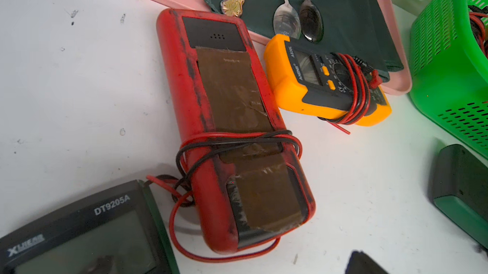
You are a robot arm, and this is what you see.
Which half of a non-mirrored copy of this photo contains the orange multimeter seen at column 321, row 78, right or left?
right

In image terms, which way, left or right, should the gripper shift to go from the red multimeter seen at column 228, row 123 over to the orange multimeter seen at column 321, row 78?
right

